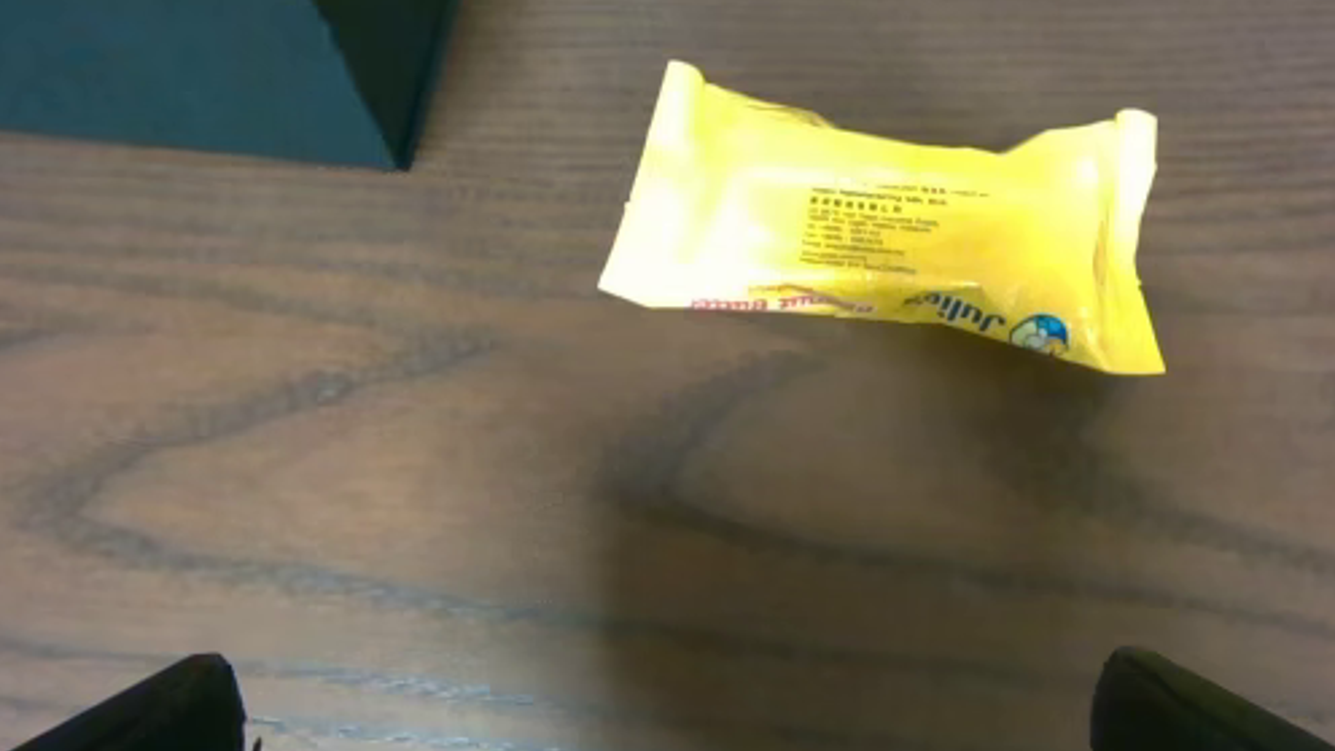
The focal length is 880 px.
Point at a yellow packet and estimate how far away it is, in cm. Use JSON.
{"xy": [798, 216], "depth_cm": 20.3}
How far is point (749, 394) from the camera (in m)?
0.21
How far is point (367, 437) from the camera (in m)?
0.21
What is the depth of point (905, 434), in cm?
20.8
